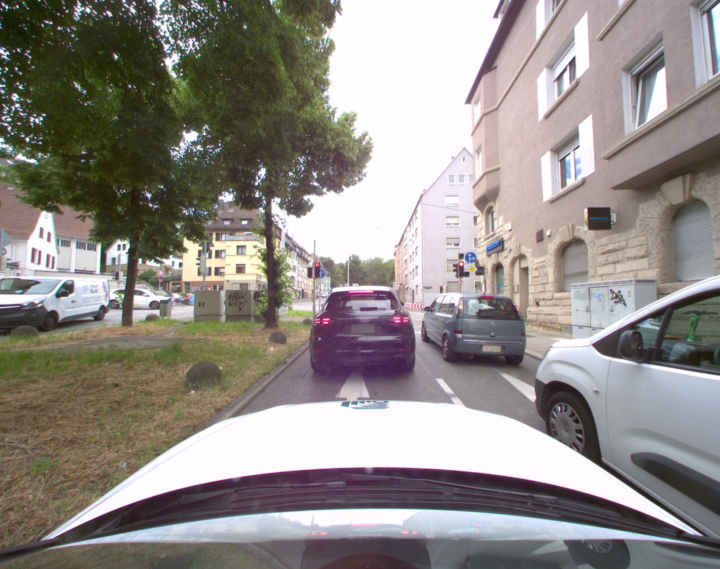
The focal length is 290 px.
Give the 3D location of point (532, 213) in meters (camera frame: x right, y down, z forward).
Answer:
(7.11, -2.88, 12.09)

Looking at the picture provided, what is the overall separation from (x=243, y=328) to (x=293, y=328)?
1.70 metres

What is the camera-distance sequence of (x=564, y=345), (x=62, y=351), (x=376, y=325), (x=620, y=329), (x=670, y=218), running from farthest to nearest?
1. (x=670, y=218)
2. (x=62, y=351)
3. (x=376, y=325)
4. (x=564, y=345)
5. (x=620, y=329)

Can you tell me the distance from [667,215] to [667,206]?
254mm

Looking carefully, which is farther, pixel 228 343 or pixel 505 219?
pixel 505 219

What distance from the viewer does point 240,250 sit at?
47914 millimetres

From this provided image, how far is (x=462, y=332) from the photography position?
6.23 meters

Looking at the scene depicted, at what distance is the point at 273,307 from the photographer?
400 inches

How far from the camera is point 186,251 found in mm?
9424

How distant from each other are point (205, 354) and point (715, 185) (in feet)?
34.5

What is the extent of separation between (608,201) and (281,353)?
972 cm

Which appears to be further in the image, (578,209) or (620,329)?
(578,209)

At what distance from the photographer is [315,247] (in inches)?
626

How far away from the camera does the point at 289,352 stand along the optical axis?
22.9 feet

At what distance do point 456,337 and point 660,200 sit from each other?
19.0 ft

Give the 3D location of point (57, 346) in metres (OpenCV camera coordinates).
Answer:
(-5.27, 1.07, 5.10)

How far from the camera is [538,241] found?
11620 mm

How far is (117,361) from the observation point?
16.2ft

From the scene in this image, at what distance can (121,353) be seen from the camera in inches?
208

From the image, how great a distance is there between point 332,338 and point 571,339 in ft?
11.2

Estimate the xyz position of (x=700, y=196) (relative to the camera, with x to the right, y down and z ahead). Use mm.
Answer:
(6928, -1771, 5956)

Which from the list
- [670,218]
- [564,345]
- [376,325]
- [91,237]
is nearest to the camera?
[564,345]
